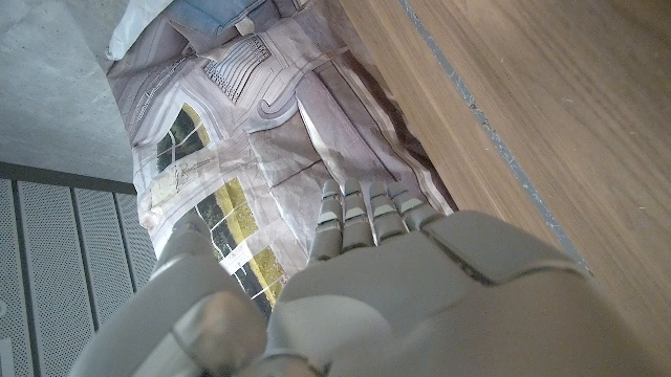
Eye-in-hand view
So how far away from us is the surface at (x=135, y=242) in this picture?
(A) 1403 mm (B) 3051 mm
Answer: A
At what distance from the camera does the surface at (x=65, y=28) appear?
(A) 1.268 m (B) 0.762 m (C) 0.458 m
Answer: B
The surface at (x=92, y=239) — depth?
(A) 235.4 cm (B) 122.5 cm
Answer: B
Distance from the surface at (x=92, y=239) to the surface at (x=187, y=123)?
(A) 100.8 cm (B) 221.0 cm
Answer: A
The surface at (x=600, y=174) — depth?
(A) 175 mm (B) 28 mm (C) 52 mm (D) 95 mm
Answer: A
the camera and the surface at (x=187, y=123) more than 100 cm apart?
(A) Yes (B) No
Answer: B
